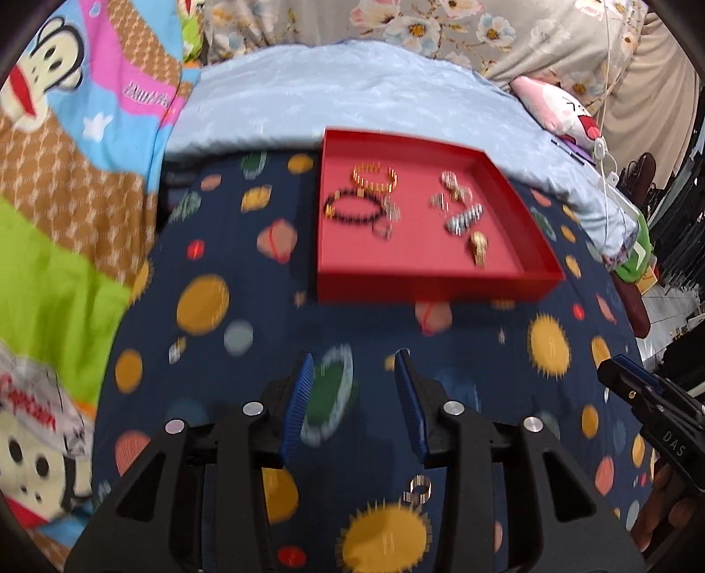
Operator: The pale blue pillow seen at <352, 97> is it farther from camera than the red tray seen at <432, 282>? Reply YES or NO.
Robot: YES
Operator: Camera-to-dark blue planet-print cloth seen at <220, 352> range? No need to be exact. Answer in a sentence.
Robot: I'd estimate 19 cm.
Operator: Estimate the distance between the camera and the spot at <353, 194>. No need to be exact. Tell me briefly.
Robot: About 30 cm.
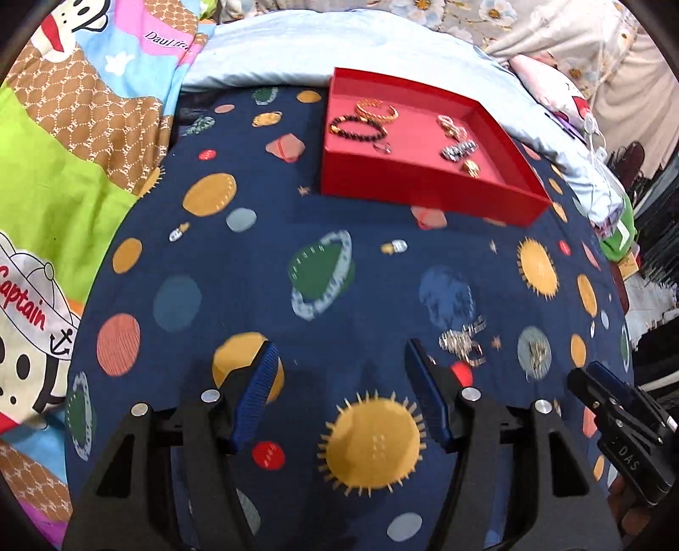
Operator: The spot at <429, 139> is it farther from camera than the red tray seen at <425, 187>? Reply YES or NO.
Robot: YES
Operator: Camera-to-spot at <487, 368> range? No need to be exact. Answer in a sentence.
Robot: I'd estimate 17 cm.
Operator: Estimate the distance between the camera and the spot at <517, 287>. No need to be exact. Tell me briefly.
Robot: About 21 cm.
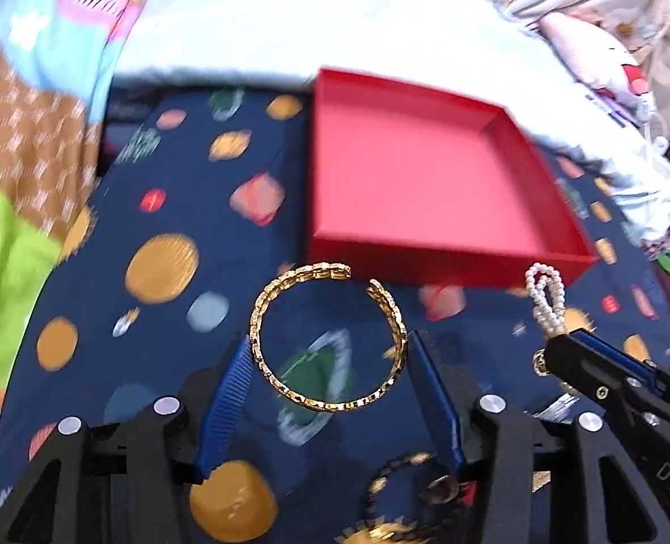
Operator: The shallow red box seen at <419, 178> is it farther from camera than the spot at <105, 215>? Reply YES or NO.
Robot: YES
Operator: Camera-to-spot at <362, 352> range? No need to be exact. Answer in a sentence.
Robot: I'd estimate 22 cm.
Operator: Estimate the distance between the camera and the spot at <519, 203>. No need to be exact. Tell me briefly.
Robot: About 34 cm.
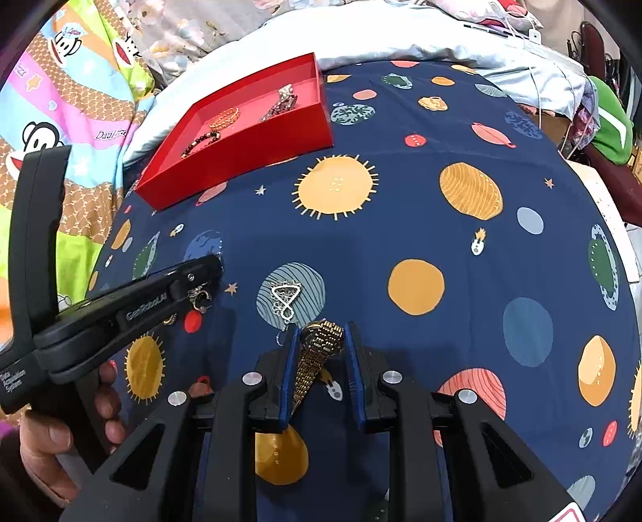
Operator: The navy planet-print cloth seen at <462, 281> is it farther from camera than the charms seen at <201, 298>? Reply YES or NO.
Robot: NO
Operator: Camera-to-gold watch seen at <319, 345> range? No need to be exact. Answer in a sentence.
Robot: I'd estimate 12 cm.
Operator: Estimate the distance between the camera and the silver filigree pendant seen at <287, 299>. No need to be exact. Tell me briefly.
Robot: About 16 cm.
